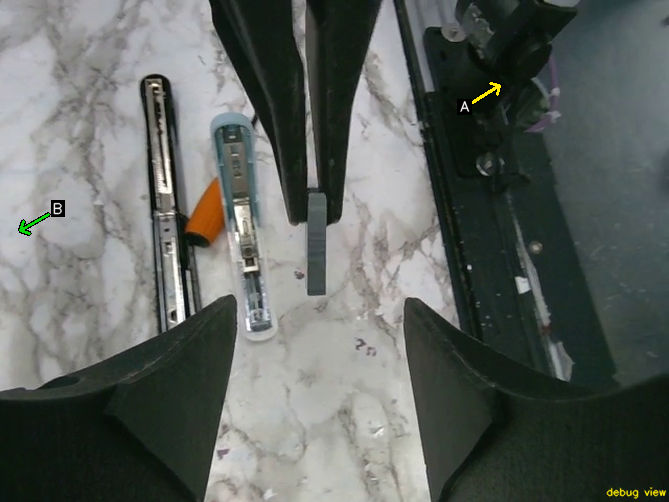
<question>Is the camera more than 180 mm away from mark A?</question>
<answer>yes</answer>
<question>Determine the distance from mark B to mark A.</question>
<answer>451 mm</answer>
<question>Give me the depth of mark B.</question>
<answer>337 mm</answer>
